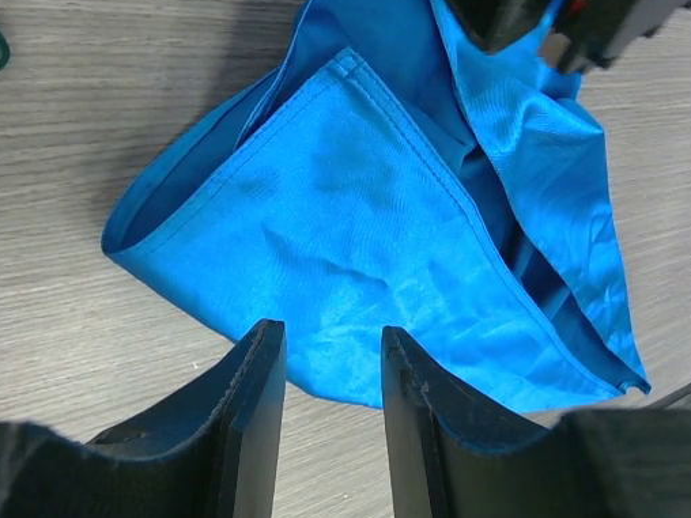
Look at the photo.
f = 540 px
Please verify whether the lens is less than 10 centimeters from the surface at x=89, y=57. no
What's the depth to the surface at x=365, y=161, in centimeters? 20.7
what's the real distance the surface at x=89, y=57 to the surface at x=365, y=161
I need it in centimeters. 10.7
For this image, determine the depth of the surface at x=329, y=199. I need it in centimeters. 21.2
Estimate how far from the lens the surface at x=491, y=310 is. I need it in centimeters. 30.7
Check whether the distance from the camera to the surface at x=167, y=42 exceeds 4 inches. yes
